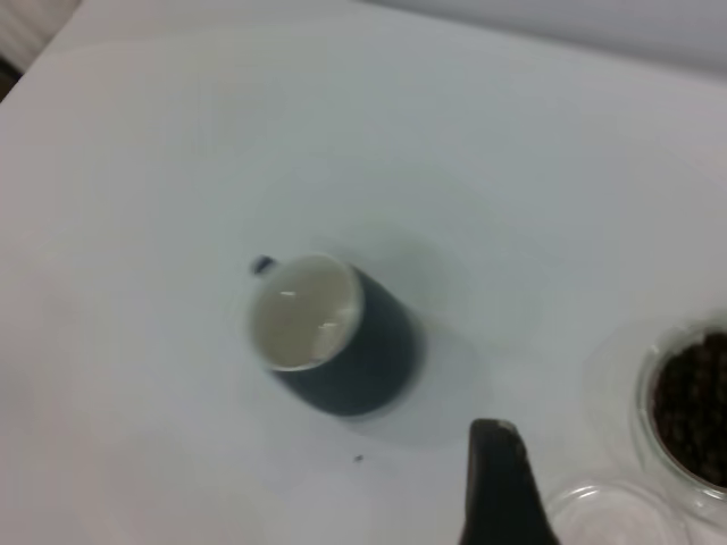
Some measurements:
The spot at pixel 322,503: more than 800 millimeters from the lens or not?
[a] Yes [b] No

b

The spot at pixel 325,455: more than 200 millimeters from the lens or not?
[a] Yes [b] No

a

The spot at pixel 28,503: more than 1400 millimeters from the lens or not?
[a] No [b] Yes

a

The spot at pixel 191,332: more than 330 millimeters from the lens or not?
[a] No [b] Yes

b

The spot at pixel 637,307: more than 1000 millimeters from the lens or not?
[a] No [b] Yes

a

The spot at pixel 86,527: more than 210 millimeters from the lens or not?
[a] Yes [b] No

a

